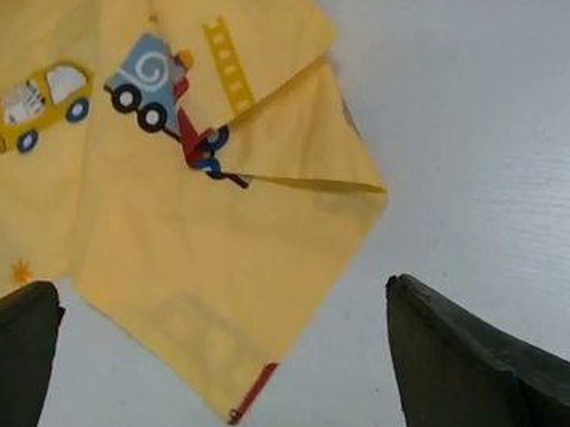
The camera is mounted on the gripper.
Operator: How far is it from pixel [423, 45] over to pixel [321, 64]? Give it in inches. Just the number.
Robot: 2.1
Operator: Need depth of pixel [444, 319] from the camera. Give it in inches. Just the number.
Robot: 4.5
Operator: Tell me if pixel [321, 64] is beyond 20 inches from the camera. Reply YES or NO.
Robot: NO.
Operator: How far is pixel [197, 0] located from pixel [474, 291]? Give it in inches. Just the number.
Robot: 8.6
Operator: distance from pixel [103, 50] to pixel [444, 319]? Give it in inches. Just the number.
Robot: 13.3
